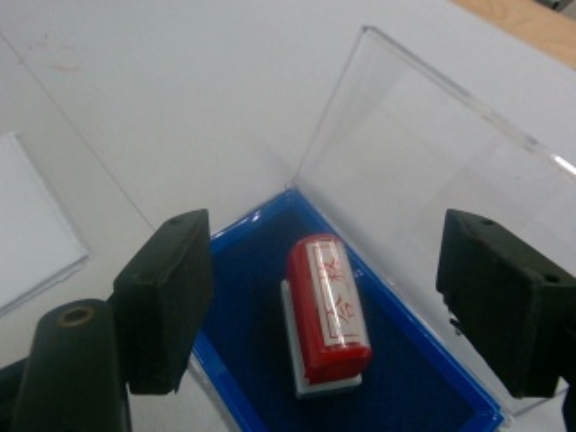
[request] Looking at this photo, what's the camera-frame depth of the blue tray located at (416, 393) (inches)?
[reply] About 5.9 in from the camera.
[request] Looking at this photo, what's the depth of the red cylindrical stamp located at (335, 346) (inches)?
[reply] About 4.9 in from the camera.
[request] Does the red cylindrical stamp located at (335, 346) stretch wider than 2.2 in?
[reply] No.
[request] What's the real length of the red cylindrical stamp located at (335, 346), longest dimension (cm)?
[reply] Probably 5.0 cm.
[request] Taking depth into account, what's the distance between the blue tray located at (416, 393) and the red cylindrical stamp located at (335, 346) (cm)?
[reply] The distance is about 5.0 cm.
